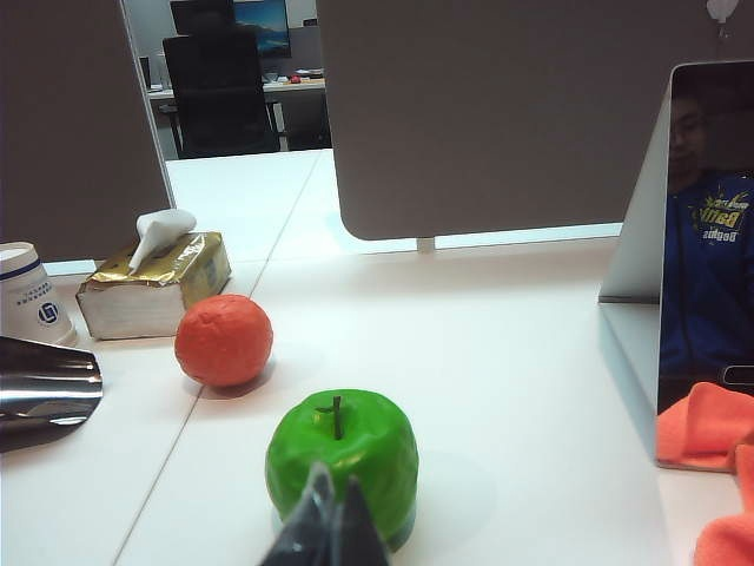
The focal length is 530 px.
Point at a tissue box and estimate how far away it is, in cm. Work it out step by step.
Pixel: (153, 283)
Opposite edges: (80, 310), (230, 272)
Apparent size = sqrt((230 - 80)^2 + (310 - 272)^2) = 155 px
Actual size: about 15.3 cm
Depth = focal length * actual size / apparent size = 530 * 15.3 / 155 = 52.3 cm
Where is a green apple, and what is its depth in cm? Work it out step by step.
Pixel: (344, 459)
Opposite edges: (269, 444), (417, 480)
Apparent size = sqrt((417 - 269)^2 + (480 - 444)^2) = 152 px
Actual size: about 7.6 cm
Depth = focal length * actual size / apparent size = 530 * 7.6 / 152 = 26.5 cm
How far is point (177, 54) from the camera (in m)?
2.81
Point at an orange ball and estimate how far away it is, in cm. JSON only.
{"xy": [225, 340], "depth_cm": 38.9}
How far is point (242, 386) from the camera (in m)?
0.43
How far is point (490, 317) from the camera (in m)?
0.50
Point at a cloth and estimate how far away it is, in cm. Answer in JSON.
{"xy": [731, 541], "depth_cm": 24.5}
